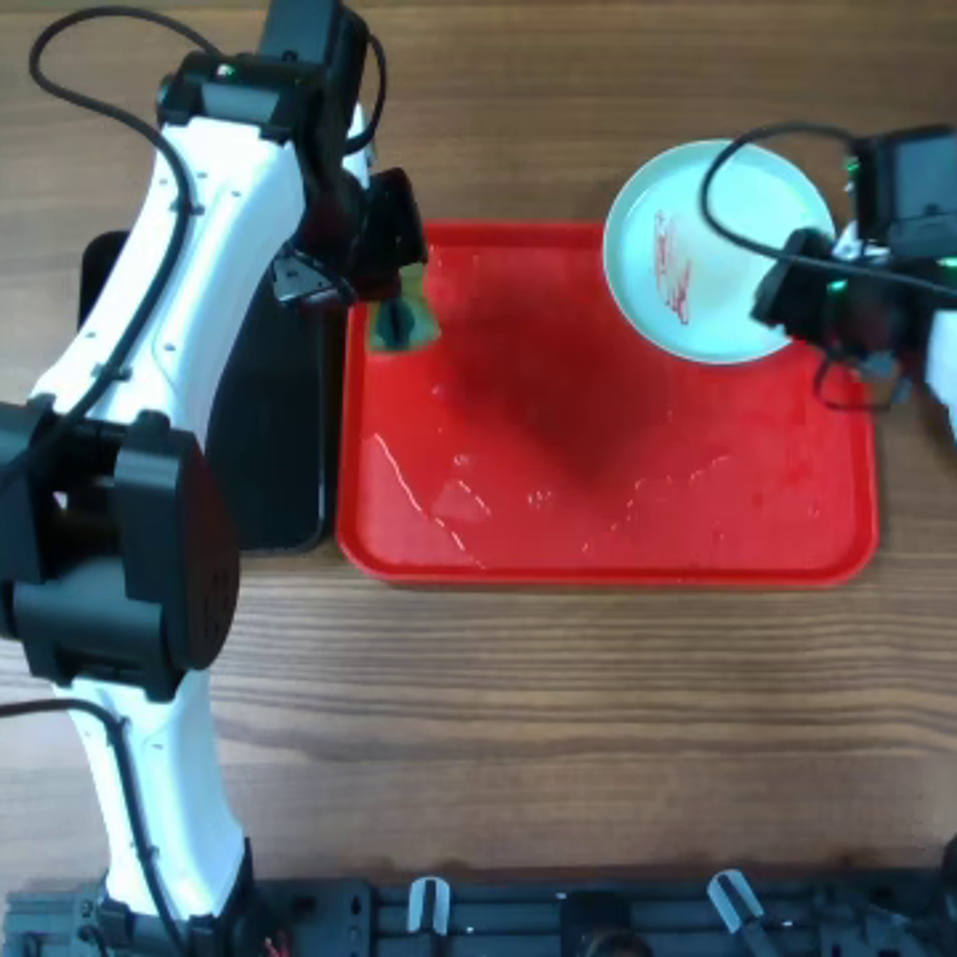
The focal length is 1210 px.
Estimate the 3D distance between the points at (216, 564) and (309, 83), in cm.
24.4
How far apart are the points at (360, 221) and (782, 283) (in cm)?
27.4
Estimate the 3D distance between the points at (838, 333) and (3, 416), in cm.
50.3
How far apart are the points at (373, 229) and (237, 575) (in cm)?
27.8
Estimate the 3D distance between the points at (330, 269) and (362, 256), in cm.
2.3
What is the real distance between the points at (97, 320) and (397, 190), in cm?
29.8
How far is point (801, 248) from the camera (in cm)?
79.1
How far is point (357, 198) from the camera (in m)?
0.724
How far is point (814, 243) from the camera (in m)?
0.792
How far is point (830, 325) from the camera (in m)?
0.780
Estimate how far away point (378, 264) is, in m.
0.767
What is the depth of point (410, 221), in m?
0.768
